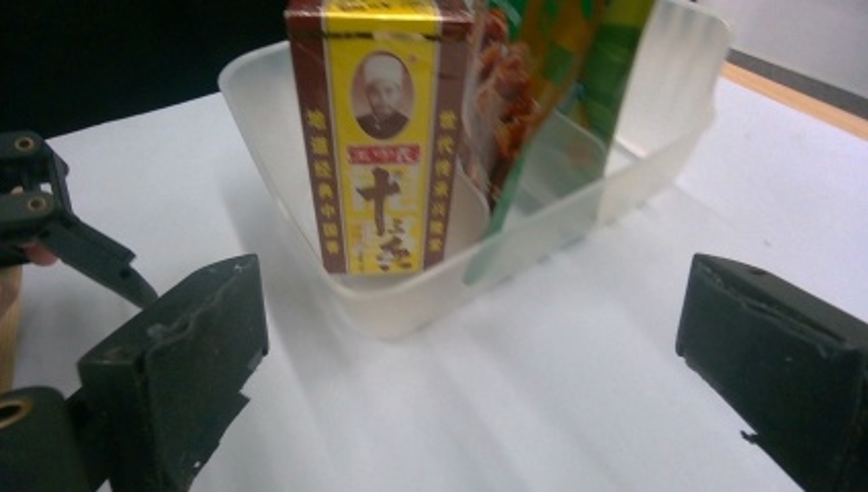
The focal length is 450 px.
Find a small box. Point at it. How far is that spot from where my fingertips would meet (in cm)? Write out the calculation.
Where the fingertips would meet: at (468, 271), depth ≈ 11.2 cm
Small box: at (377, 50), depth ≈ 14.5 cm
Ahead = object depth - fingertip depth = 14.5 - 11.2 = 3.3 cm
Right of the fingertips ≈ -2.7 cm
Down from the fingertips ≈ -7.0 cm
Distance = sqrt(ahead^2 + right^2 + down^2) = sqrt(3.3^2 + (-2.7)^2 + (-7.0)^2) = 8.2 cm
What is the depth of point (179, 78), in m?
1.060
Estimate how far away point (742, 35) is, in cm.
146.5
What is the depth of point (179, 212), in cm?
29.0
